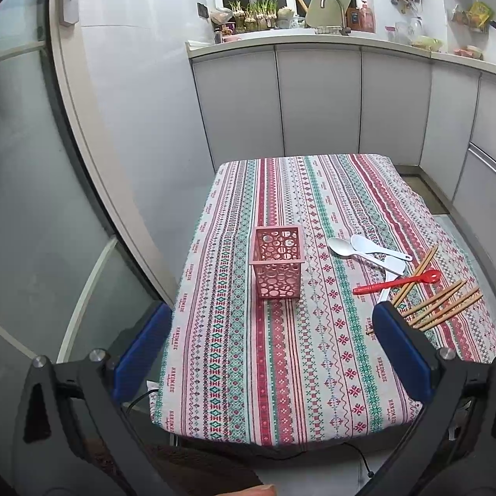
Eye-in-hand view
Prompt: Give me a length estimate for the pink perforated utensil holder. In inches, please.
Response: 4.7 inches.

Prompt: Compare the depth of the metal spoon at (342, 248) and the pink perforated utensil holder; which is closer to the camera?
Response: The pink perforated utensil holder.

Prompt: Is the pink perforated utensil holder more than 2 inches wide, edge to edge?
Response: Yep.

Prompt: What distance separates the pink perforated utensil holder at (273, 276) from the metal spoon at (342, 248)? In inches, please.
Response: 6.8 inches.

